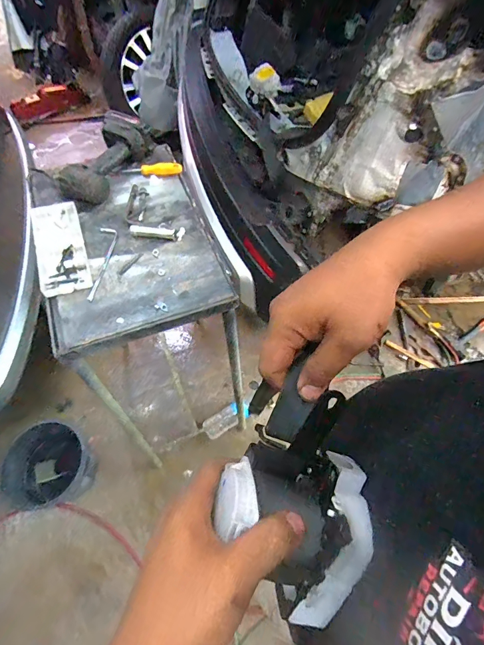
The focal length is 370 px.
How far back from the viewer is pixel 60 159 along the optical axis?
2289mm

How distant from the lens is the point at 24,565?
1184 millimetres

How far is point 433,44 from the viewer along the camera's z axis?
818mm

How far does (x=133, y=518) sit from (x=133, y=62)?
2.01 metres

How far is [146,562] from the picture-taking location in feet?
0.75

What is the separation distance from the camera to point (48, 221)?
757 mm

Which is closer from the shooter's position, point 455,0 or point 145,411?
point 455,0

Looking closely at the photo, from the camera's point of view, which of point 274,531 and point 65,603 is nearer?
point 274,531

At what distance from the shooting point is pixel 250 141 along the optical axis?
123.3 centimetres

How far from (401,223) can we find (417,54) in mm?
785

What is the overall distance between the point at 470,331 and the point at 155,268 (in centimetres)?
156.0

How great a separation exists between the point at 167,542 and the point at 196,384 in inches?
49.70

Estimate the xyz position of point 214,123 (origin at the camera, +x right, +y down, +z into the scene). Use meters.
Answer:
(-0.099, -0.714, 1.329)

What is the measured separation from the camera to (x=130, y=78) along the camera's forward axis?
6.137 ft

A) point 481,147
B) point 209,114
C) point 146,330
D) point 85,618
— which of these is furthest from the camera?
point 209,114

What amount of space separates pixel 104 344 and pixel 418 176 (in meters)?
0.98

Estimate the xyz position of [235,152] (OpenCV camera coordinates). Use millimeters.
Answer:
(-24, -587, 1281)

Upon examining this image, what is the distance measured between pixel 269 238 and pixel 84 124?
1631 millimetres

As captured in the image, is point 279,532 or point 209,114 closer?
point 279,532

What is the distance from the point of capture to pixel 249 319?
4.756 ft

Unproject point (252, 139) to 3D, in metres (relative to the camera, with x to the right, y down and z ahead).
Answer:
(0.036, -0.603, 1.225)

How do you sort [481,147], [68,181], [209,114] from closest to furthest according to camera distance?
[68,181] → [481,147] → [209,114]

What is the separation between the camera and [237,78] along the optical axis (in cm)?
132.9
